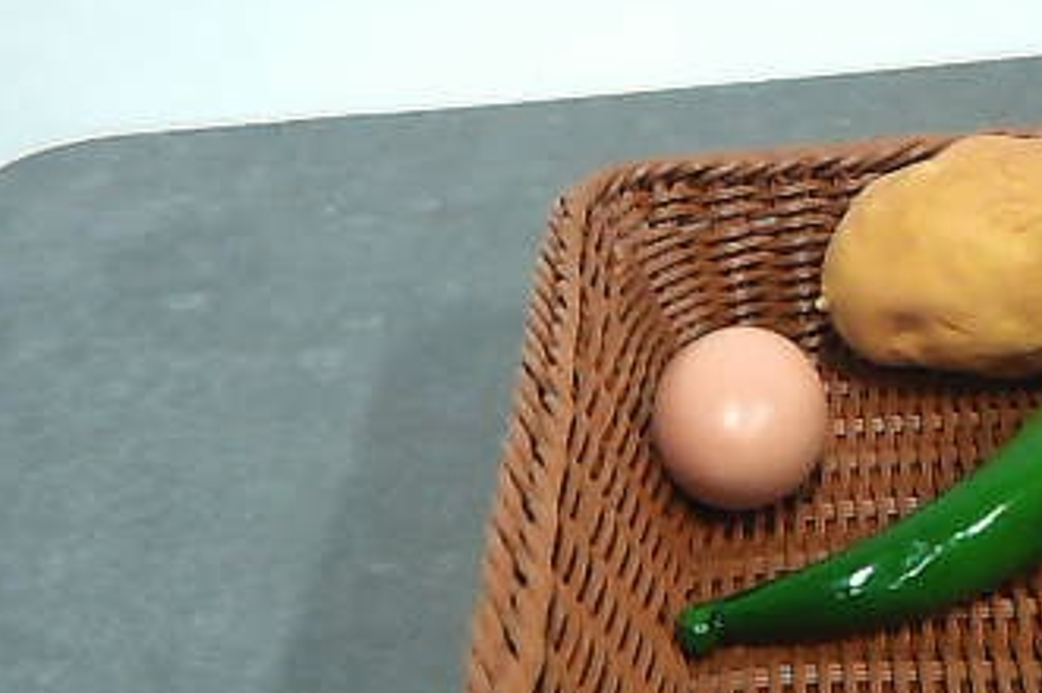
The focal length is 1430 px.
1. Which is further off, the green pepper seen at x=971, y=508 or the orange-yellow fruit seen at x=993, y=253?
the orange-yellow fruit
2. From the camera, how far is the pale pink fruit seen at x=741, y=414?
~33.1 cm
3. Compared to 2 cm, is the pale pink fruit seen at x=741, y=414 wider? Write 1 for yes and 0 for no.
1
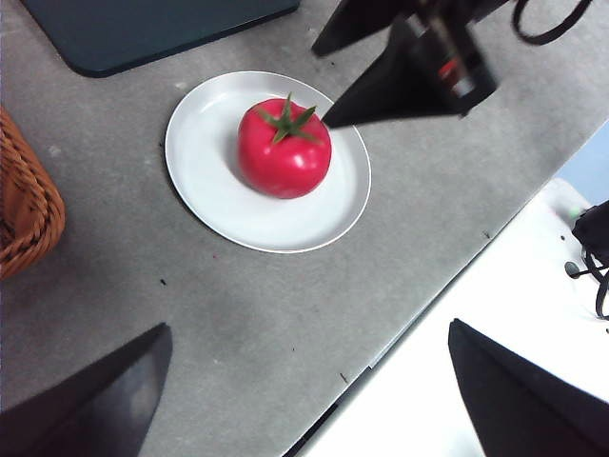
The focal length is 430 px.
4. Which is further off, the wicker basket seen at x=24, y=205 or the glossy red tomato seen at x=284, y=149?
the glossy red tomato
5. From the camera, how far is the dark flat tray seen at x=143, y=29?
~40.4 cm
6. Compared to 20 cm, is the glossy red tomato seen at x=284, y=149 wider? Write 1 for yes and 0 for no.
0
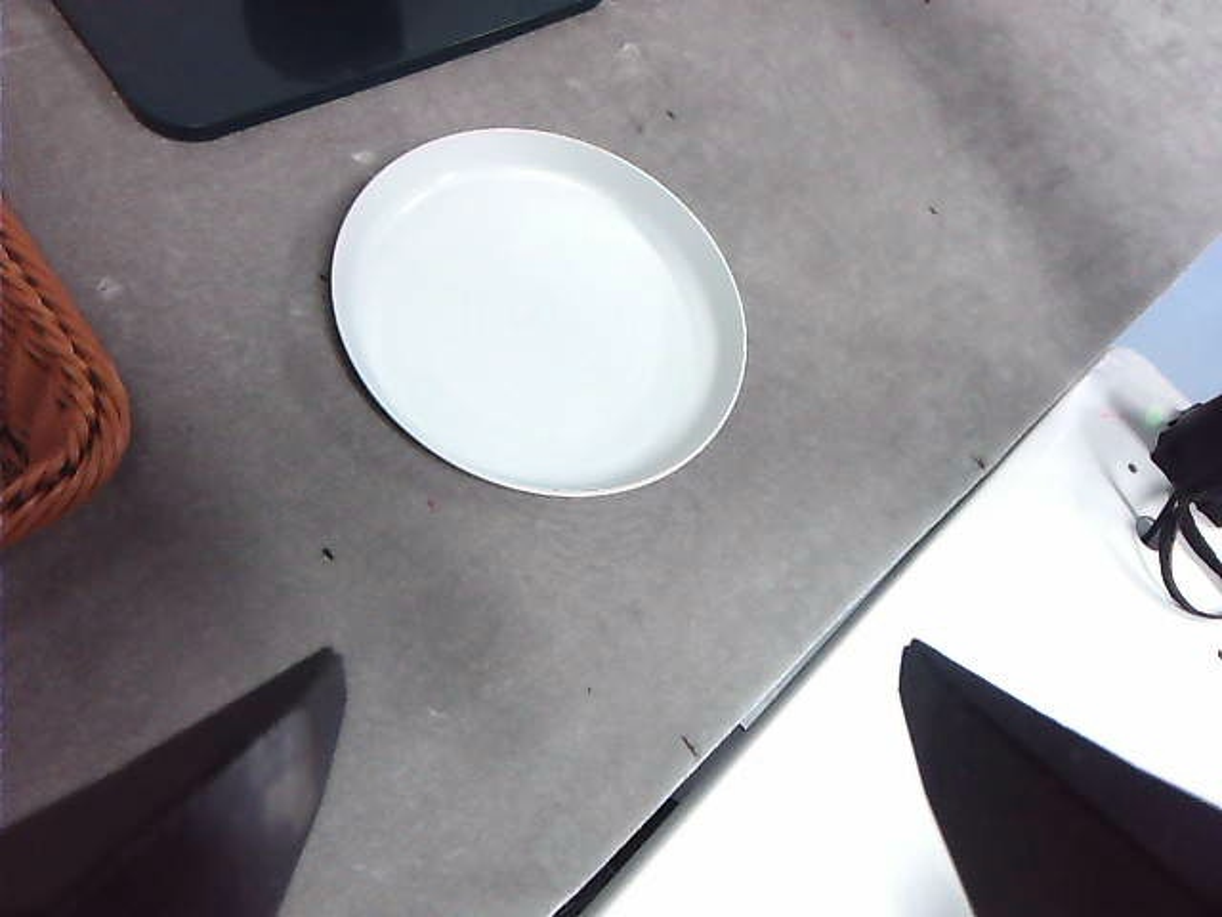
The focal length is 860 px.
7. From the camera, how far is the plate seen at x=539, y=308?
~39.3 cm
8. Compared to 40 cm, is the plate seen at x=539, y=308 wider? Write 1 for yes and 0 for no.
0
